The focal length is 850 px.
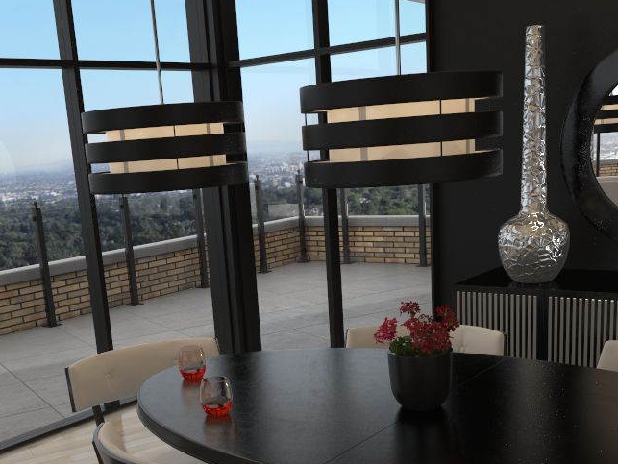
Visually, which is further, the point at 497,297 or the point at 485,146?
the point at 485,146

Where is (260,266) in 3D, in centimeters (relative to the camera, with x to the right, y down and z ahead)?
(-33, 24, 586)

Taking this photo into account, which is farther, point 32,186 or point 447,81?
point 32,186

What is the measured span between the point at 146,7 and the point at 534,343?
3.06 m

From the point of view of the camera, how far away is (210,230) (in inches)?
229

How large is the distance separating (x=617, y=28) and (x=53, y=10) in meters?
2.93

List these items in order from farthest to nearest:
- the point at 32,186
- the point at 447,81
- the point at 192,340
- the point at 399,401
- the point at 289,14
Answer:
the point at 289,14 > the point at 32,186 > the point at 192,340 > the point at 399,401 > the point at 447,81

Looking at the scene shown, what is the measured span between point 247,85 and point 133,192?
10.4ft

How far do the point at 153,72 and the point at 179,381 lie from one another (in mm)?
2998

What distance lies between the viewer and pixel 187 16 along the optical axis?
5647mm

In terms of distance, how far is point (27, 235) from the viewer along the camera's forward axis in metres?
4.64

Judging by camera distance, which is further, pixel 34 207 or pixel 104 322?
pixel 104 322

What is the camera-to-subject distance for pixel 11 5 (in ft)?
15.1

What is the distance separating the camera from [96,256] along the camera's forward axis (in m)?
4.96

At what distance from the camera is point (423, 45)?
4986 millimetres

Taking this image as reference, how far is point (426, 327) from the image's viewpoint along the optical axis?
93.4 inches

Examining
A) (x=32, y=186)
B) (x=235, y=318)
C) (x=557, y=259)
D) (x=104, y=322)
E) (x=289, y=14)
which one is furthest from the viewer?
(x=235, y=318)

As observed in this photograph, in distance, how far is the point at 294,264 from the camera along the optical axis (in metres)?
5.69

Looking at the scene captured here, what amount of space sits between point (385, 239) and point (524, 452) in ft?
10.7

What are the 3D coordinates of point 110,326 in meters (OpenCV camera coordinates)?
(-1.20, 0.56, 5.03)

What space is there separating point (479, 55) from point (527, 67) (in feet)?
1.98

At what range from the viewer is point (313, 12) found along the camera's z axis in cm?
531

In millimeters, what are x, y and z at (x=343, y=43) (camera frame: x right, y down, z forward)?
(199, -1099, 5278)
